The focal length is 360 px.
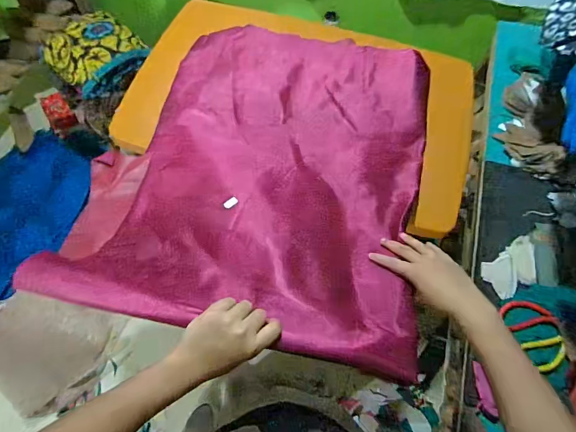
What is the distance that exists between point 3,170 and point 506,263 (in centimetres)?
178.3

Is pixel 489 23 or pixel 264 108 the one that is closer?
pixel 264 108

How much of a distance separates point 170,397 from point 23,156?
5.121 ft

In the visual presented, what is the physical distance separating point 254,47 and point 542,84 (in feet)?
2.372

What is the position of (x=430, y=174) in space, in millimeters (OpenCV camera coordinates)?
(345, -102, 913)

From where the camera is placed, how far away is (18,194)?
144.3cm

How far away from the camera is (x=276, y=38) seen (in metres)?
0.845

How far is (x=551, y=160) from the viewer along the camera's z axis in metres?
0.855

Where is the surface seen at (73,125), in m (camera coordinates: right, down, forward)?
(-0.923, -0.389, 1.509)

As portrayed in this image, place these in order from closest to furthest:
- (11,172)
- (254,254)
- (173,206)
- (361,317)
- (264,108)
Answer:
(361,317) → (254,254) → (173,206) → (264,108) → (11,172)

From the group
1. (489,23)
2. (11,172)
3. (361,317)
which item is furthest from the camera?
(11,172)

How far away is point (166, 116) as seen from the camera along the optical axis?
2.489ft

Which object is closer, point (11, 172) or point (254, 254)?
point (254, 254)

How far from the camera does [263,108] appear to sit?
78.9 centimetres

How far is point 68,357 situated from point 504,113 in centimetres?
150.6

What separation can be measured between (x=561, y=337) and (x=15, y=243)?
1741 mm

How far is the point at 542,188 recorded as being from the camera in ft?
2.782

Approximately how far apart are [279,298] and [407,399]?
0.943 metres

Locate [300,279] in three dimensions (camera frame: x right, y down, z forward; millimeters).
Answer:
(16, 89, 513)

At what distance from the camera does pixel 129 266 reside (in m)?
0.498

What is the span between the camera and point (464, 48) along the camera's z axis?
3.925ft

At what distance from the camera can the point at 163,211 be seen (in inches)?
22.95
